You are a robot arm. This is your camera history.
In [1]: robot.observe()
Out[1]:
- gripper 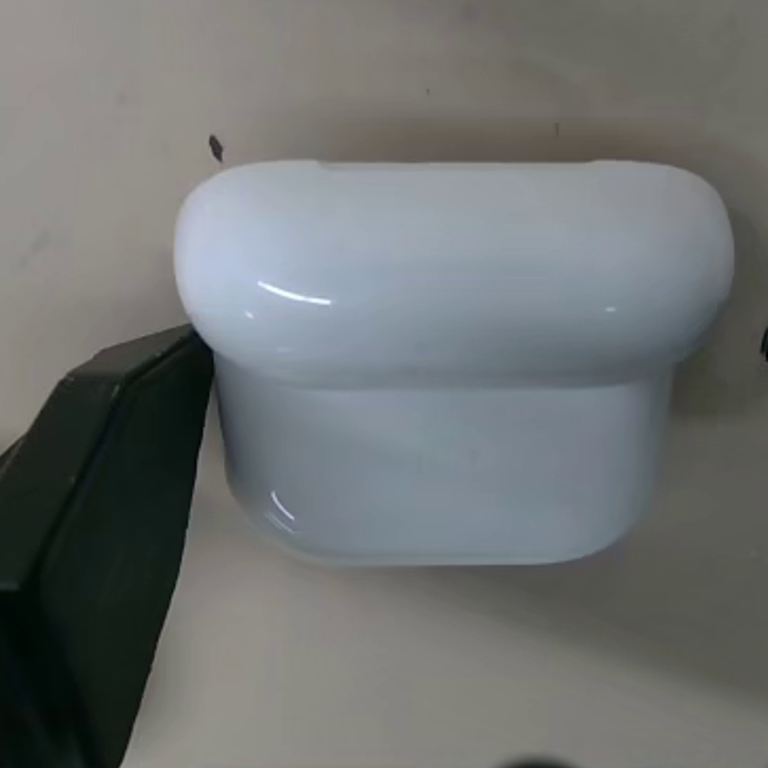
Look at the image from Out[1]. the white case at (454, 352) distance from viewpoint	7 centimeters
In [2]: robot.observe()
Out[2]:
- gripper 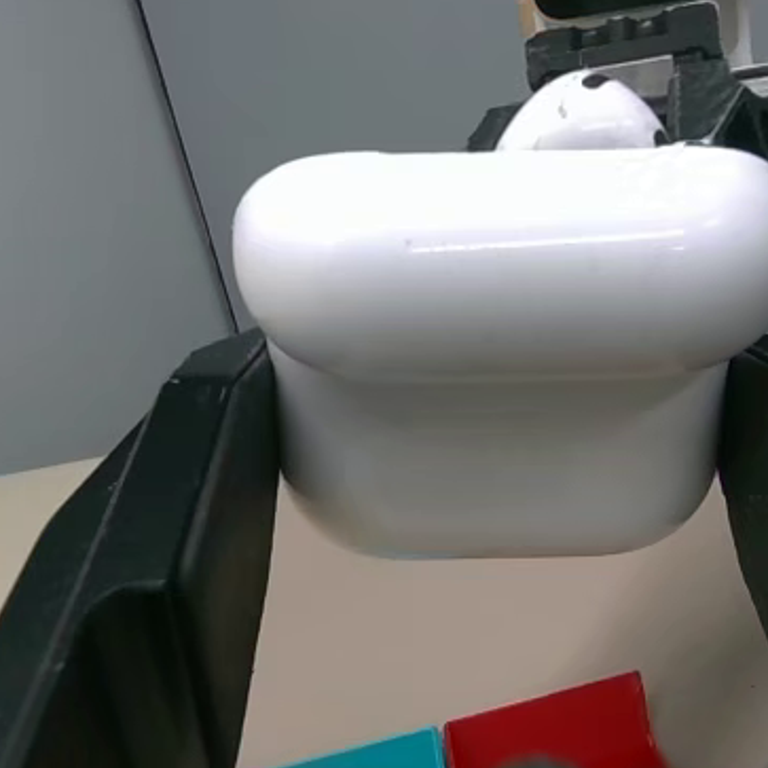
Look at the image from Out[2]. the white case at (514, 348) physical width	5 centimeters
